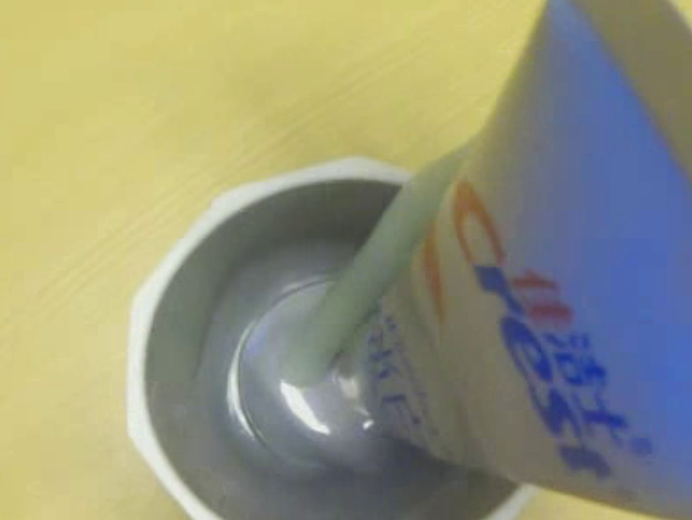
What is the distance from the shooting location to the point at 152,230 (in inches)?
8.39

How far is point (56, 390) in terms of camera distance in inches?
7.77

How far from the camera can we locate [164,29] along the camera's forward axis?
0.773ft

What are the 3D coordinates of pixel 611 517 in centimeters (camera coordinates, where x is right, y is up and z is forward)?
(10.3, -11.4, 18.4)

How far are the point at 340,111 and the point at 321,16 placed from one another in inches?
2.28

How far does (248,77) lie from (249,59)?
0.035 feet

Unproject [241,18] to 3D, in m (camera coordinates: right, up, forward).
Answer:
(-0.048, 0.125, 0.236)

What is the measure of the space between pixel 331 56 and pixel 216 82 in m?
0.051

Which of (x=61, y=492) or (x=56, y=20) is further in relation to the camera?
(x=56, y=20)

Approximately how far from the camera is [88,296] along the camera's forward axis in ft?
0.678

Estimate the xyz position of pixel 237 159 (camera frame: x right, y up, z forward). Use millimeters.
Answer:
(-43, 45, 220)

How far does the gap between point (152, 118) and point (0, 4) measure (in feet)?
0.477

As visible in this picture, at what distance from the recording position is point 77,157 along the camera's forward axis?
8.70 inches

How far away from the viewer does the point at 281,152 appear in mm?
220

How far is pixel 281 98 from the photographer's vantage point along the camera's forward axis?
0.226 m

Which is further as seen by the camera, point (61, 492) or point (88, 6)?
point (88, 6)

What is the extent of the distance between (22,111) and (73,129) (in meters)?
0.035

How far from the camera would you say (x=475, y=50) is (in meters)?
0.231

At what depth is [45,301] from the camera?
20.6 cm

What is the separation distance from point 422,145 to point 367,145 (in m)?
0.022

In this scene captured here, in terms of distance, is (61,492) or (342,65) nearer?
(61,492)
